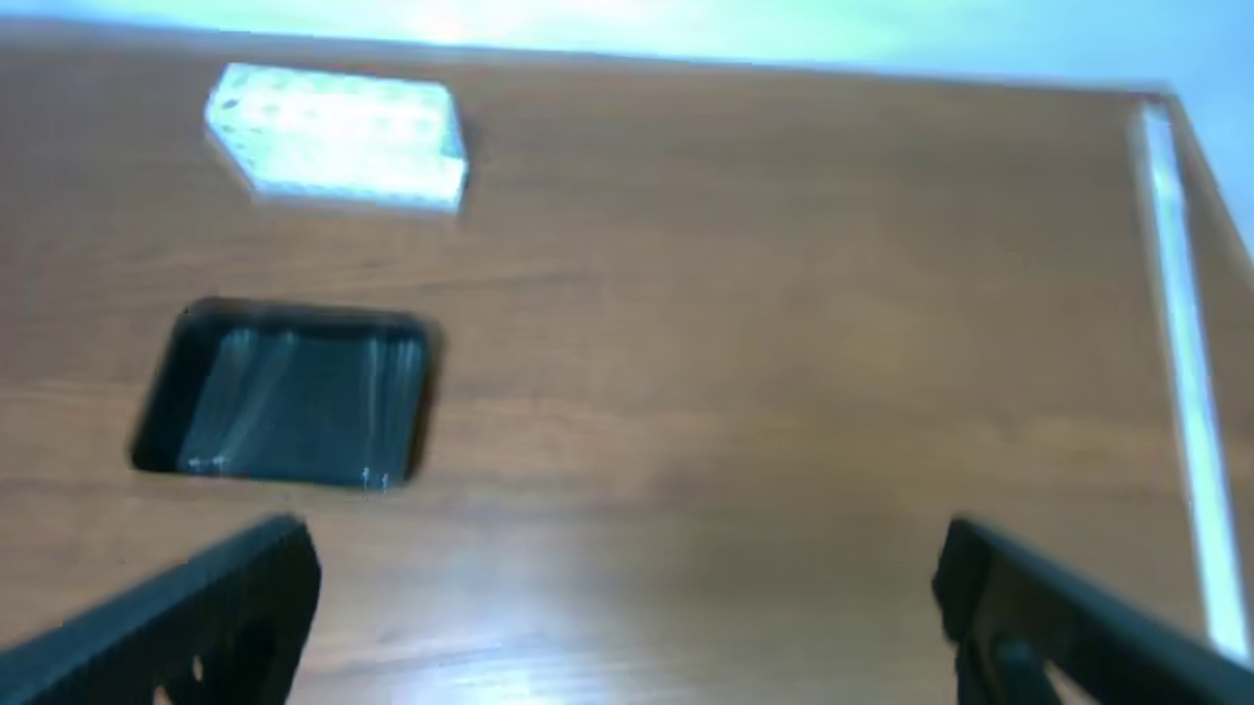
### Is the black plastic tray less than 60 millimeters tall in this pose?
yep

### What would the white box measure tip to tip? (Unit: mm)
195 millimeters

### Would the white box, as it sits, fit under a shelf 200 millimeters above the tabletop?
yep

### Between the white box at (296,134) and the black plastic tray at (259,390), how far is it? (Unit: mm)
205 millimeters

